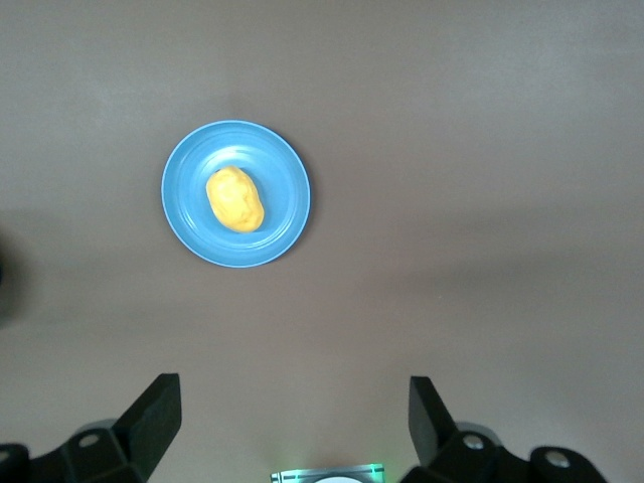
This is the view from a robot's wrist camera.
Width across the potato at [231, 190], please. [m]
0.061m
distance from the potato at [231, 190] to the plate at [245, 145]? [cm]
6.9cm
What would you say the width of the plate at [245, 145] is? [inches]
7.9in
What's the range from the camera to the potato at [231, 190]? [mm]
496mm
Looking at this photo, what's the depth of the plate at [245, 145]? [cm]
52.0cm
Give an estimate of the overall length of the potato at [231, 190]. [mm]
88mm
